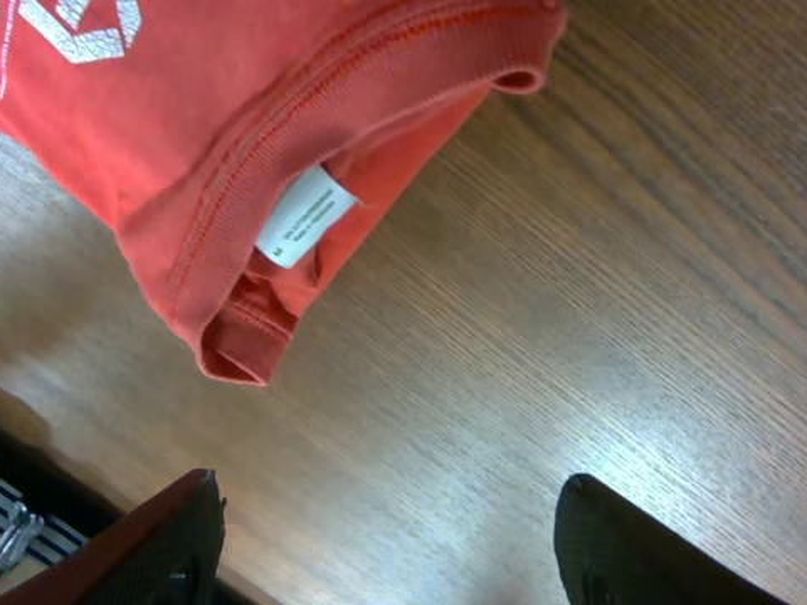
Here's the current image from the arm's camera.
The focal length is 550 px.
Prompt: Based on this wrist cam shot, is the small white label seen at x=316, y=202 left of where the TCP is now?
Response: Yep

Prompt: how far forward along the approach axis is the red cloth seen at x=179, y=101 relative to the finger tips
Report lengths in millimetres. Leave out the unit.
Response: 90

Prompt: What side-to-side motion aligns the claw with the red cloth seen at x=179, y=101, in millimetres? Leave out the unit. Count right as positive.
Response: -60

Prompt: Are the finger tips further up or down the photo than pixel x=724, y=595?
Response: Up

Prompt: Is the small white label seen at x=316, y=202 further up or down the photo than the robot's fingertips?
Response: Up

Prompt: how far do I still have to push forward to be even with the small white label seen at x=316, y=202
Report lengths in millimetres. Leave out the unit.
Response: 90

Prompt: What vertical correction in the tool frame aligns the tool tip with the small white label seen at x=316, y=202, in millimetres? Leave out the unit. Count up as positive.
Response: 30

